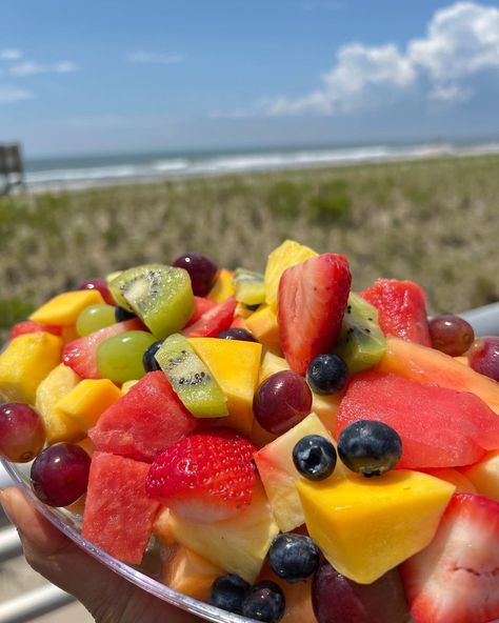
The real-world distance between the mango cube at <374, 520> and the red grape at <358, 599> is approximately 21 mm.
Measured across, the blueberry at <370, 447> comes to 16 mm.
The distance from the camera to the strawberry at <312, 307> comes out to 274 mm.
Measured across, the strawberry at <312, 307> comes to 20 mm.
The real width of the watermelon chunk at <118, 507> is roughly 20 mm.
